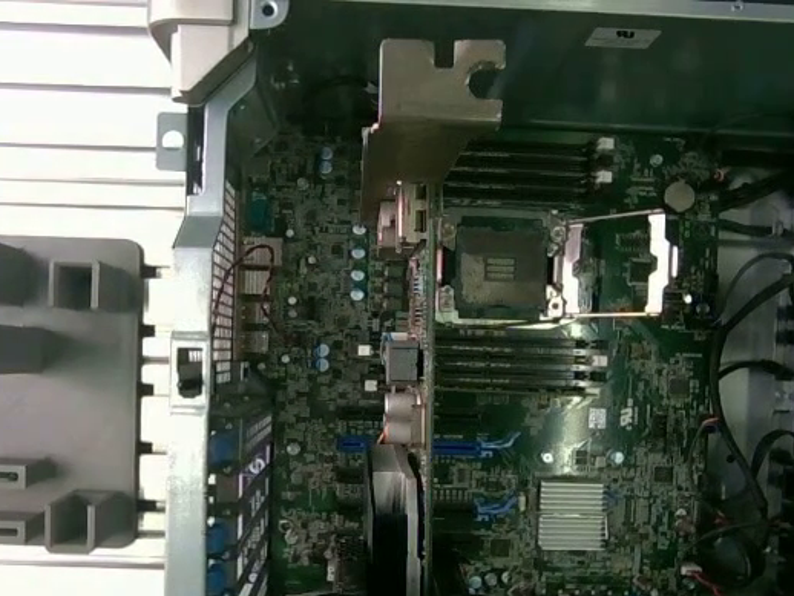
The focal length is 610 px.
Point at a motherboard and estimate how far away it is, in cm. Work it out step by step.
Position in the image: (563, 451)
Edge pixels: (250, 361), (703, 372)
Size in pixels = √((703 - 250)² + (372 - 361)²) = 453 px
True size ≈ 29.5 cm
Depth = focal length × true size / size in pixels = 610 × 29.5 / 453 = 39.7 cm
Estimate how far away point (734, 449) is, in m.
0.375
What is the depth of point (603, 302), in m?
0.391
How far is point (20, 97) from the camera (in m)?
0.401
